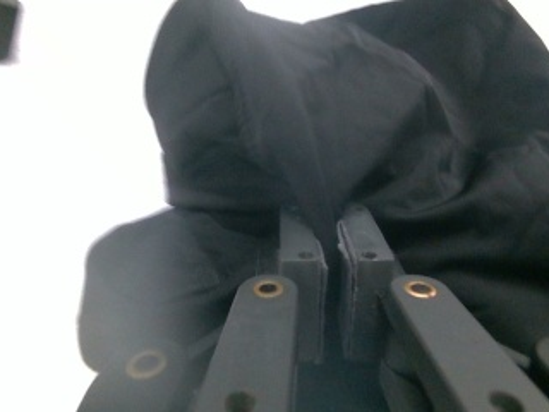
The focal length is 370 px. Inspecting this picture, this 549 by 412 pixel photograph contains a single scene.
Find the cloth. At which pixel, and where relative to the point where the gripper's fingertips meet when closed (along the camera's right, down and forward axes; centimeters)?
(440, 129), offset (5.5, -3.7, 3.7)

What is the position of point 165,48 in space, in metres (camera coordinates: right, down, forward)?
(-0.041, -0.059, 0.142)

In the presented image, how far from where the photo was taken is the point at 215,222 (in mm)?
121

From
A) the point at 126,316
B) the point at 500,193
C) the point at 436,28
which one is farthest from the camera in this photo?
the point at 436,28

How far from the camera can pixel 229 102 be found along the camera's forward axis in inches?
4.81

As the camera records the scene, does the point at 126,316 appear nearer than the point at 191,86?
Yes

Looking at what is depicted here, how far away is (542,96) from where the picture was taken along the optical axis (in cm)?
15.5

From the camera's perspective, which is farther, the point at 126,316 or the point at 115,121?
the point at 115,121

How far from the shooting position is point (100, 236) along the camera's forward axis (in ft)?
0.477

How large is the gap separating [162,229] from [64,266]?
0.043 metres

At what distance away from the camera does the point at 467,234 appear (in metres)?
0.122

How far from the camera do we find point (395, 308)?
0.212ft

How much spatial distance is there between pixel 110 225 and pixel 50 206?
0.094ft

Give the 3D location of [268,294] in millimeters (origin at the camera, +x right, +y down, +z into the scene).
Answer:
(-1, 16, 67)

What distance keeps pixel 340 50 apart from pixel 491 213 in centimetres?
8.5

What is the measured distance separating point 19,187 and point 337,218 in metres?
0.142

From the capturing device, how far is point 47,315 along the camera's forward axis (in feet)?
0.402

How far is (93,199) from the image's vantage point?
160 millimetres
